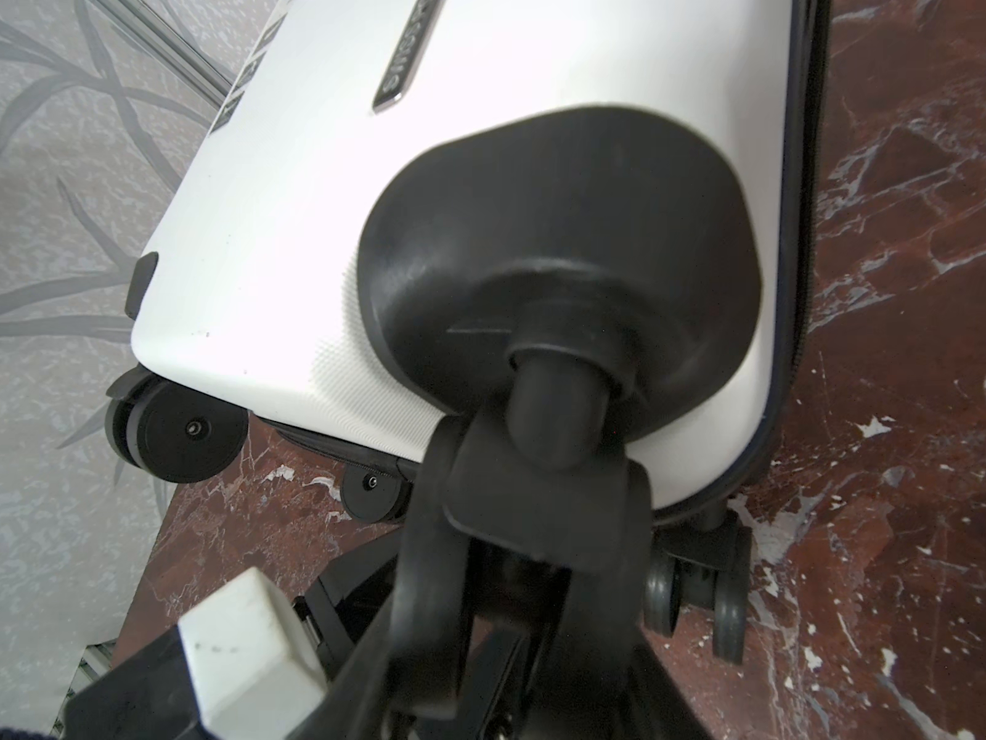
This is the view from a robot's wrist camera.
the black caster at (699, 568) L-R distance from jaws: Right: 9.5 cm.
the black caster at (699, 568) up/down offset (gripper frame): Down: 7.4 cm.
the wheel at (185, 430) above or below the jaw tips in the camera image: Above.
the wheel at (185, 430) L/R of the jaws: Left.
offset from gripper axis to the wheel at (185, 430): Left: 17.2 cm, down: 4.5 cm.
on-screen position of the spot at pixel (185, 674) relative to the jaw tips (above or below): Below.
